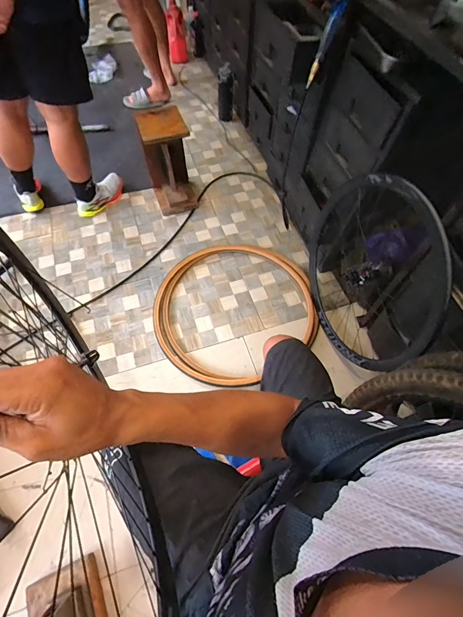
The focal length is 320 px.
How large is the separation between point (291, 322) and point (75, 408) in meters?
1.122

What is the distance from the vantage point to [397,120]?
2.879ft

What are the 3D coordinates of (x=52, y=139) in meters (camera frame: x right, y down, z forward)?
(-0.701, -0.660, 1.257)

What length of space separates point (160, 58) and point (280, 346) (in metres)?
2.085

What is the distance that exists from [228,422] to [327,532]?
14.7 centimetres

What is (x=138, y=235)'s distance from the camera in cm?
155.0

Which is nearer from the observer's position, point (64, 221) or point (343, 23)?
point (343, 23)

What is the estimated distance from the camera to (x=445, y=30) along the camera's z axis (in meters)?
0.735

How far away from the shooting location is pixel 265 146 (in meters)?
1.697

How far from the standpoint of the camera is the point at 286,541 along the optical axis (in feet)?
0.877

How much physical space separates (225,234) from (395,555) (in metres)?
1.463

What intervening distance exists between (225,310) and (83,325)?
576 millimetres

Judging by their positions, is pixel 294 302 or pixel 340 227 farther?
pixel 294 302

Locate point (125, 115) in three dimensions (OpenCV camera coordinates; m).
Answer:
(-0.654, -1.194, 1.986)

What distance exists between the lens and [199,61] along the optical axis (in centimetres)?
229.0

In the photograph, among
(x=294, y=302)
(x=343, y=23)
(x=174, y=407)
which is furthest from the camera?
(x=294, y=302)

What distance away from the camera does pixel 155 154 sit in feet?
4.937

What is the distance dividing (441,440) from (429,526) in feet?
0.238

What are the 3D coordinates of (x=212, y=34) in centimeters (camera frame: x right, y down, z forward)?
(-11.9, -174.6, 204.8)

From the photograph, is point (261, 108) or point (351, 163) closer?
point (351, 163)

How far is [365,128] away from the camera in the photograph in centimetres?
98.8

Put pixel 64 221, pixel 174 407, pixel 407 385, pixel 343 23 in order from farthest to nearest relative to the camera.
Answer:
pixel 64 221
pixel 343 23
pixel 407 385
pixel 174 407

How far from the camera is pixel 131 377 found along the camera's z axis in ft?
3.892
